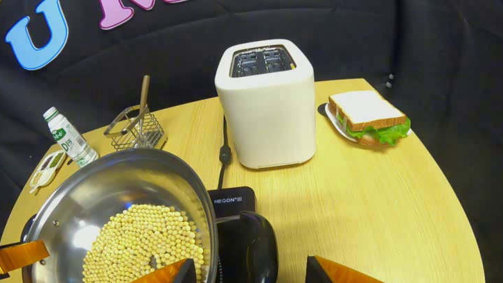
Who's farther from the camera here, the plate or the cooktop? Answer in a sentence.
It would be the plate.
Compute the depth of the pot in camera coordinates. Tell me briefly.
26.0 centimeters or so.
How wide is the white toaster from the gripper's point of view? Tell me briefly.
Maybe 11.4 centimeters.
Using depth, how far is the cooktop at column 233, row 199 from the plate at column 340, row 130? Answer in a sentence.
They're about 23.2 centimeters apart.
